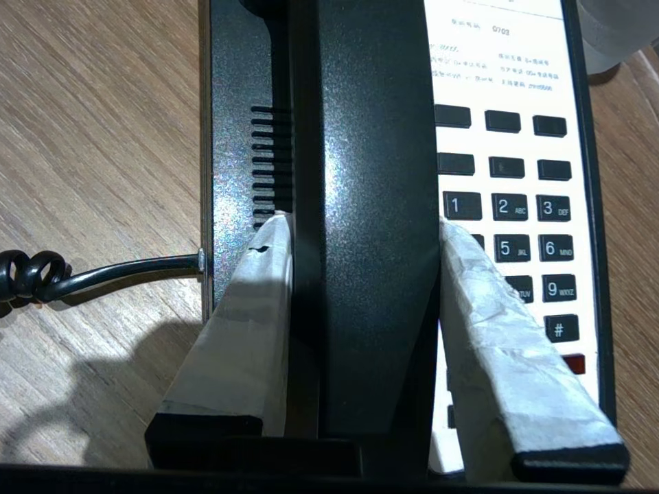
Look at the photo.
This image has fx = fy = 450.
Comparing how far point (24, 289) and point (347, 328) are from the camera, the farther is point (24, 289).
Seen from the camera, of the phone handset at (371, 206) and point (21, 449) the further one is point (21, 449).
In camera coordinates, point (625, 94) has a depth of 27.3 centimeters.
